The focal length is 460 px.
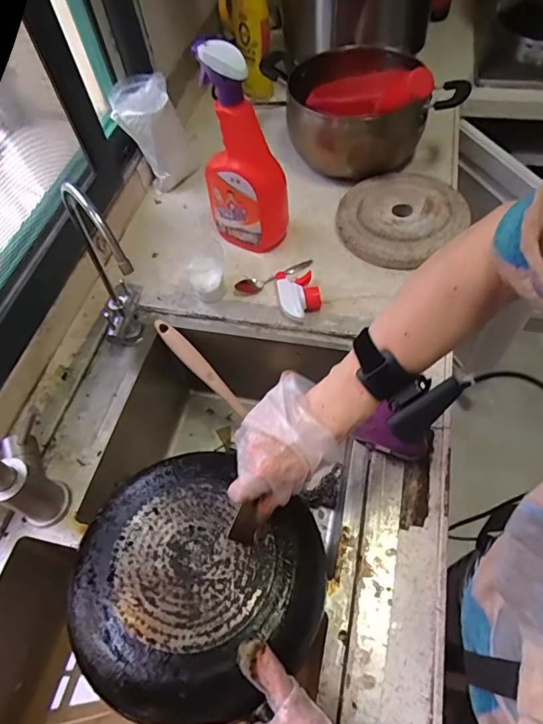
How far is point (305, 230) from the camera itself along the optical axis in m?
0.804

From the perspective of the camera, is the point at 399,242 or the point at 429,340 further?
the point at 399,242

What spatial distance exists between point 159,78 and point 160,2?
11.76 inches

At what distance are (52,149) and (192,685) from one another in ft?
3.592

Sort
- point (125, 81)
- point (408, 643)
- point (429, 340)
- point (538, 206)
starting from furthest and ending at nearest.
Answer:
point (125, 81) > point (408, 643) > point (429, 340) > point (538, 206)

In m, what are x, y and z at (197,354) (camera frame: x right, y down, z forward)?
(-0.112, -0.012, 0.703)

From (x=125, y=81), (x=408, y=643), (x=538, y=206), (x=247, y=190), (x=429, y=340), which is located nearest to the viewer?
(x=538, y=206)

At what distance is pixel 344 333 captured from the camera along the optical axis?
0.662m

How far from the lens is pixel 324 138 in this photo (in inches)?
31.60

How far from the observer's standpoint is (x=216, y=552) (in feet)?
1.471

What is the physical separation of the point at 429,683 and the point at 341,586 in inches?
4.38

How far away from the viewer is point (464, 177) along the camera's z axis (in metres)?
1.097

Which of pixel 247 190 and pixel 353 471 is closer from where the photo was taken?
pixel 353 471

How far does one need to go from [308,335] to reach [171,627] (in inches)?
15.88

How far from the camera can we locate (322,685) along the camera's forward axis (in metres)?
0.438

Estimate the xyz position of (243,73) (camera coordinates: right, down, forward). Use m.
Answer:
(-0.034, -0.352, 0.564)

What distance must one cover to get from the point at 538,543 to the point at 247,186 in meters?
0.575

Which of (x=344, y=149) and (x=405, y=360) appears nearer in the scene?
(x=405, y=360)

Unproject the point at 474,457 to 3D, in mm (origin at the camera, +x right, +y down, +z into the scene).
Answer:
(637, 299, 1451)

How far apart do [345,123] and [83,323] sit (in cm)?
53.2

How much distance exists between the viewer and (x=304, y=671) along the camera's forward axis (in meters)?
0.502

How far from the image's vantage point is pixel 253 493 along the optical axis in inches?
16.44

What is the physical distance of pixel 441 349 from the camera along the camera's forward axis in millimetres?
371
